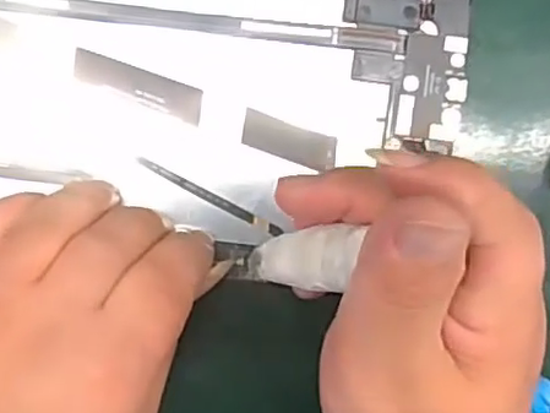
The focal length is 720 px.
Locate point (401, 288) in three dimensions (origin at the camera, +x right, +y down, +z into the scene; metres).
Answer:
(0.028, 0.019, 0.171)

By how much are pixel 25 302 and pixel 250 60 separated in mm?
111

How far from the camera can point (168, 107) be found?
0.801 ft

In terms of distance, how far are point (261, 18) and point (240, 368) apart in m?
0.132

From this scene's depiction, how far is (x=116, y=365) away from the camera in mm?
196

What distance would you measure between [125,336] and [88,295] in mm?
15

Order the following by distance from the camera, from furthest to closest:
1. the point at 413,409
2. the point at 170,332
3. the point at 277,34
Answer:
the point at 277,34, the point at 170,332, the point at 413,409

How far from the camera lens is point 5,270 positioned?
0.202m

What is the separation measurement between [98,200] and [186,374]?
0.294 feet

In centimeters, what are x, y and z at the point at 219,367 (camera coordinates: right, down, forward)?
(-2.2, 6.2, 28.0)

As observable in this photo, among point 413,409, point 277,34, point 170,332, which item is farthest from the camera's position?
point 277,34

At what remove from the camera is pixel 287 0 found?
0.825 feet

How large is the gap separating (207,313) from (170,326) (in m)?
0.070

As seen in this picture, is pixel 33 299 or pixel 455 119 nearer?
pixel 33 299

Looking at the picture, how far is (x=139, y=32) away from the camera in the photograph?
0.242 metres

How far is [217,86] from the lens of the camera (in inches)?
9.65

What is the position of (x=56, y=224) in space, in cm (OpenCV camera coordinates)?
(-6.6, 0.5, 20.9)

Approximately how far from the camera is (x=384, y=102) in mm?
253

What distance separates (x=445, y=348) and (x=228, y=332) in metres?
0.116

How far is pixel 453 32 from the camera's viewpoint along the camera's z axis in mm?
253

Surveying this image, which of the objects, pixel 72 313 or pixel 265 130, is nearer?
pixel 72 313

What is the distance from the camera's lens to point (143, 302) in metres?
0.205
